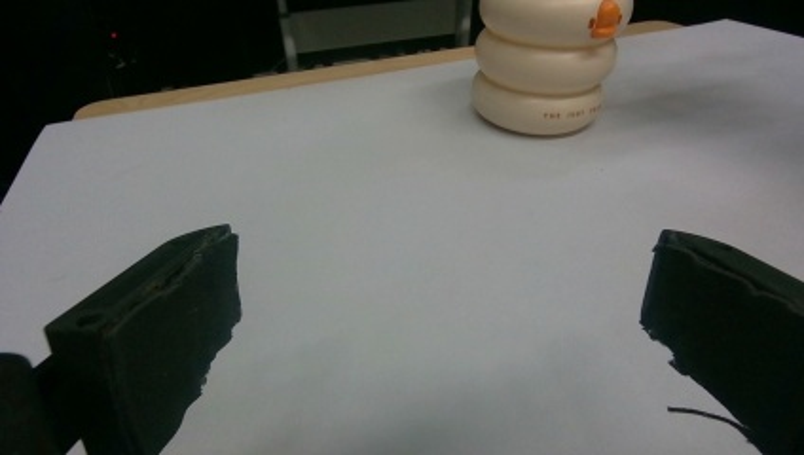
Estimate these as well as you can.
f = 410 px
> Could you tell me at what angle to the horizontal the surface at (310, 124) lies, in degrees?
0
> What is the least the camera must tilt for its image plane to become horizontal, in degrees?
49
